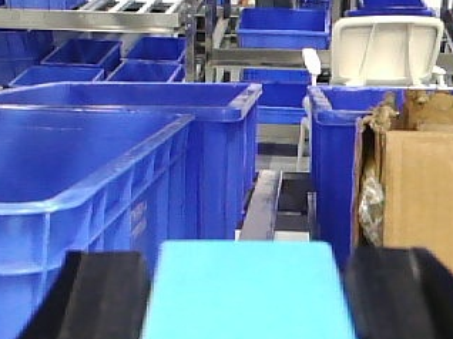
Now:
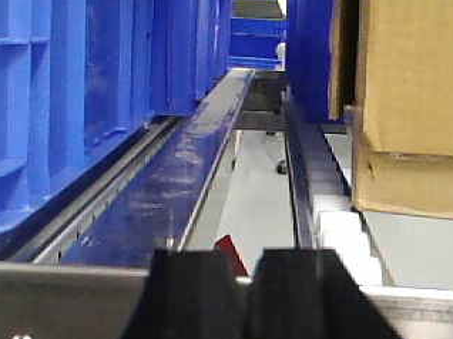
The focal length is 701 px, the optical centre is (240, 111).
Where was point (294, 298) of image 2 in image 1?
on the gripper
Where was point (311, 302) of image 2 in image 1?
on the gripper
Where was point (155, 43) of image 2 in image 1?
[187, 199]
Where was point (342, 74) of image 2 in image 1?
hidden
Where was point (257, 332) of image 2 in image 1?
on the gripper
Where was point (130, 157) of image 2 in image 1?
out of view
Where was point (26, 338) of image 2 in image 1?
out of view
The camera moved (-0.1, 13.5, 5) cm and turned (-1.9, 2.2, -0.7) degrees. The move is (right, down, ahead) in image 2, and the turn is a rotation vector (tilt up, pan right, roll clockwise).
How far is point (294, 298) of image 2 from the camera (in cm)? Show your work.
Same point in image 1: it moves with the camera, so can't triangulate
Estimated depth ~ 10.0 cm
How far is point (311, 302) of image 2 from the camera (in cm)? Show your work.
Same point in image 1: it moves with the camera, so can't triangulate
Estimated depth ~ 9.9 cm
